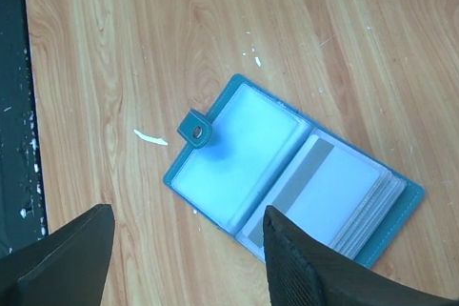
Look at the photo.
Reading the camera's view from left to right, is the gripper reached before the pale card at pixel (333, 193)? yes
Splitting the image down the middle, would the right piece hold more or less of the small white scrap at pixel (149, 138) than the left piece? less
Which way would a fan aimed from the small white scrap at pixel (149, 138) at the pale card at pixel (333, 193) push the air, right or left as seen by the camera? right
